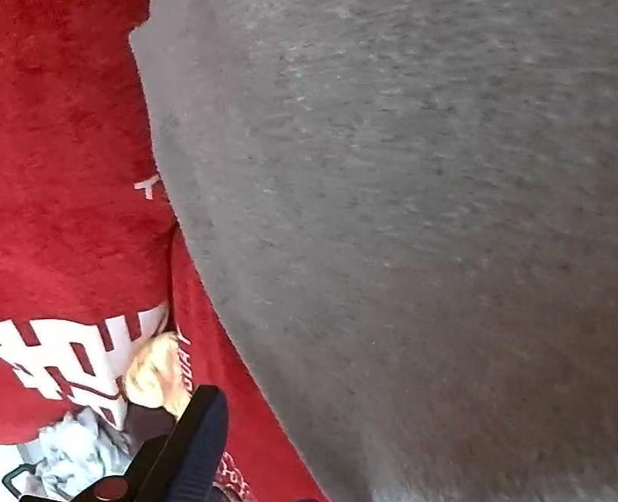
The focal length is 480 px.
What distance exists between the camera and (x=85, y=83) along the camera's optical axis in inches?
10.56

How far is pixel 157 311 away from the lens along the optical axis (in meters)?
0.54

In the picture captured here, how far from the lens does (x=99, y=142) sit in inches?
12.54

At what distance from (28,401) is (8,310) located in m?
0.38

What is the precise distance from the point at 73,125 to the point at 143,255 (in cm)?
18.4

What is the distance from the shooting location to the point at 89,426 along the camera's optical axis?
2.341 feet

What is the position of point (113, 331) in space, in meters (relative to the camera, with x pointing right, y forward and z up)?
(-0.228, 0.513, -0.090)

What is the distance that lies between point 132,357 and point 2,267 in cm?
24.0

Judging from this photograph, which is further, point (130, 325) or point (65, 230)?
point (130, 325)

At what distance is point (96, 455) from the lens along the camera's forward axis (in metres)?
0.71

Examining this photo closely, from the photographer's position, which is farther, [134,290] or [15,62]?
[134,290]

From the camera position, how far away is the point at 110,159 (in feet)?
1.11

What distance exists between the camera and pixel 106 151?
1.076 feet

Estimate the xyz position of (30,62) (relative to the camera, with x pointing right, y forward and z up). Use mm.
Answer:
(-165, 230, 112)

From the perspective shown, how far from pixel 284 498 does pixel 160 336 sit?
271 millimetres

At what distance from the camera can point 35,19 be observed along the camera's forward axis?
20.9cm

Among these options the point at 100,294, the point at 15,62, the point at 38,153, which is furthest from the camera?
the point at 100,294

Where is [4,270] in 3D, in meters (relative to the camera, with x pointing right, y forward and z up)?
(-0.293, 0.389, -0.015)

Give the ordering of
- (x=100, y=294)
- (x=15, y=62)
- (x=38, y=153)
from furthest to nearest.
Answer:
(x=100, y=294), (x=38, y=153), (x=15, y=62)

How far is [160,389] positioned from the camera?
62.8 centimetres

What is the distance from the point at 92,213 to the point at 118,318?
6.71 inches

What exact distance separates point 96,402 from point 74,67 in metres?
0.55

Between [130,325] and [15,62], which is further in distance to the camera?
[130,325]
